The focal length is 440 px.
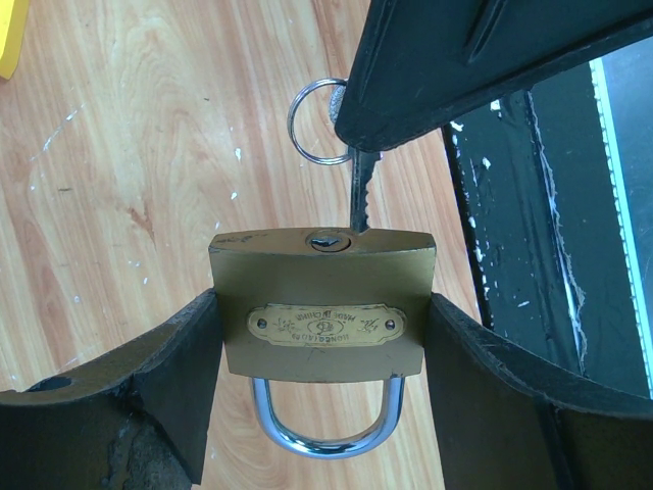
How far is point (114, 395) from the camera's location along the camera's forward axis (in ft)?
0.22

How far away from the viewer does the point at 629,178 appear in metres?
0.33

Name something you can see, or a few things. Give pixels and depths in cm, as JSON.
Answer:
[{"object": "steel shackle", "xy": [329, 448], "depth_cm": 17.5}, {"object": "keyhole", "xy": [328, 242], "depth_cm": 13.0}, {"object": "key", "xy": [361, 194], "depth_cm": 12.6}]

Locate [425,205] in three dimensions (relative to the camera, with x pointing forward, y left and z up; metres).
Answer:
(0.302, -0.068, 0.027)

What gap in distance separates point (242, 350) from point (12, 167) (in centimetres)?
20.4

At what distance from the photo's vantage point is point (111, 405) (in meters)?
0.07

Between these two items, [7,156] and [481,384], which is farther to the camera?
[7,156]

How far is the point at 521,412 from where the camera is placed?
7.1 centimetres

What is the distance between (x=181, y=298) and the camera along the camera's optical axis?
0.896ft

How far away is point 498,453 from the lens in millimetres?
81

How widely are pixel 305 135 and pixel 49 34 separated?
0.521 feet

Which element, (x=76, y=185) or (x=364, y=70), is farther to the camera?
(x=76, y=185)

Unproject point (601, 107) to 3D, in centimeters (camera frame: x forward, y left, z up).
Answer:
(32.3, -20.4, 10.2)

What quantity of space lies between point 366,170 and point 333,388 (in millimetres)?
206

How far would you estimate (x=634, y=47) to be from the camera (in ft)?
1.07

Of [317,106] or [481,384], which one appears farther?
[317,106]

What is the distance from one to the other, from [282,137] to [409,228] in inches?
4.08

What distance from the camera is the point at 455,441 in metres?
0.11
